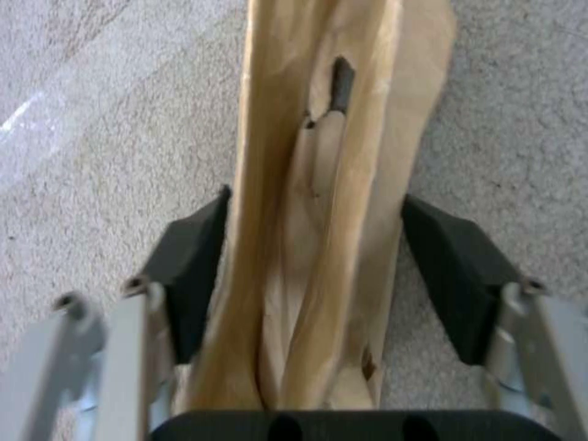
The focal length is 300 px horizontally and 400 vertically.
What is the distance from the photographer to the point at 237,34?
0.162 metres

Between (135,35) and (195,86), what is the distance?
2.03 inches

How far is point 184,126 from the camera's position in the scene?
0.168 meters

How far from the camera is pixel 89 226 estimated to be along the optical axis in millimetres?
180

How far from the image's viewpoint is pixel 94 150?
0.183 meters

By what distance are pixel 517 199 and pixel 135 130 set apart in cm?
19.4

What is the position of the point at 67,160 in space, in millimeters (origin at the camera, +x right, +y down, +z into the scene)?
(-144, -30, 187)

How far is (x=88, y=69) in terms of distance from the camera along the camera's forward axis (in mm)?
188

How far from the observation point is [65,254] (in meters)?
0.183

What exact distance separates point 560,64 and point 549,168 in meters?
0.032

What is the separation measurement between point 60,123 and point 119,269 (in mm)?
85

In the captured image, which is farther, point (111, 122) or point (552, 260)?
point (111, 122)

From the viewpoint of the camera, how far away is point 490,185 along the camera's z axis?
4.77 inches

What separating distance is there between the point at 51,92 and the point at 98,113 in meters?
0.041

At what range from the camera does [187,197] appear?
0.164 m

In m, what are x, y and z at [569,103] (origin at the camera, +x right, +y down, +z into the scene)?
(0.106, -0.035, 0.115)

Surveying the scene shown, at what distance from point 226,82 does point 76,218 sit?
0.371ft

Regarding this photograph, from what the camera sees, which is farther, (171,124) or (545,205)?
(171,124)

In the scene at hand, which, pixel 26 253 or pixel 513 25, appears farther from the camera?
pixel 26 253

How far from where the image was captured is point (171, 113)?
0.171m

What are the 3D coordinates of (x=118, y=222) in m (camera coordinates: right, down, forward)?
(-0.104, 0.000, 0.175)
